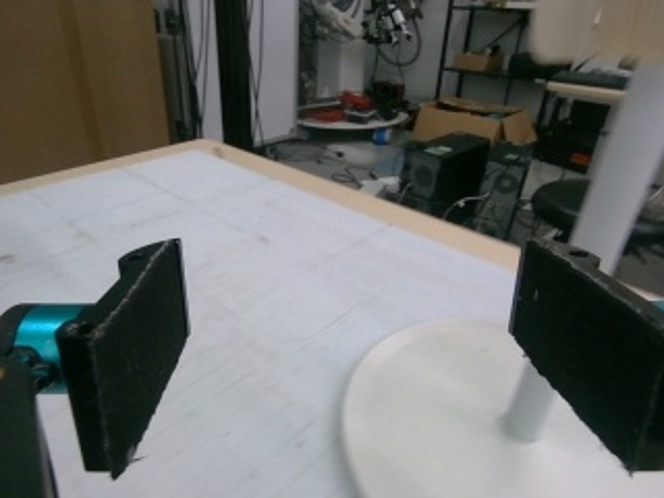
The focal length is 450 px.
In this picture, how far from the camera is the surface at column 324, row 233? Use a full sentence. The surface at column 324, row 233 appears at a camera distance of 49.6cm.
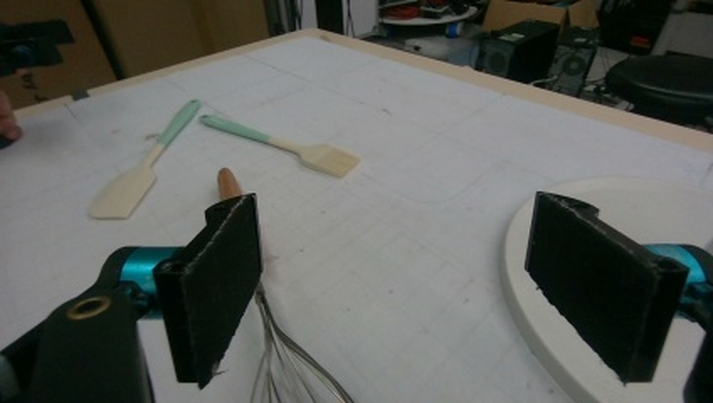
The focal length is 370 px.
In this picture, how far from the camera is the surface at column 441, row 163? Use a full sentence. The surface at column 441, row 163 appears at a camera distance of 32.4cm.
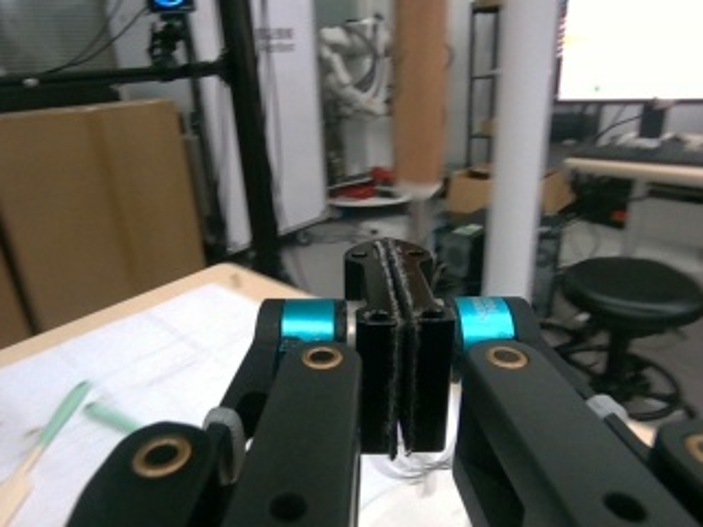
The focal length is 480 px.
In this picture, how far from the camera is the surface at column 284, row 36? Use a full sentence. The surface at column 284, row 36 appears at a camera distance of 236.1cm.
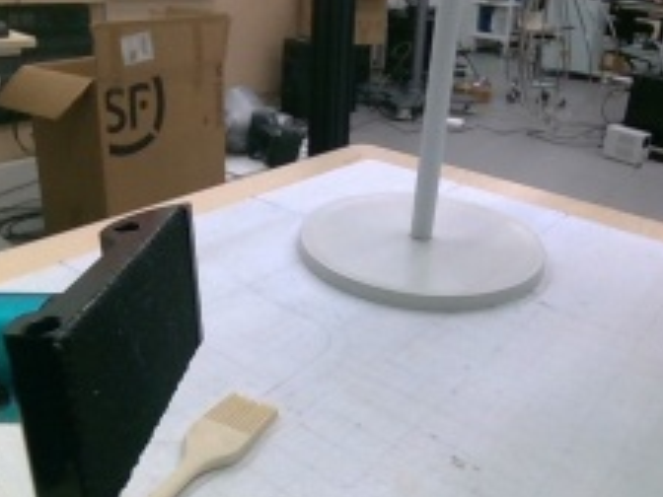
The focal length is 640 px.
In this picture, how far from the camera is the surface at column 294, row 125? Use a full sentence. The surface at column 294, row 125 appears at a camera distance of 269.2cm.
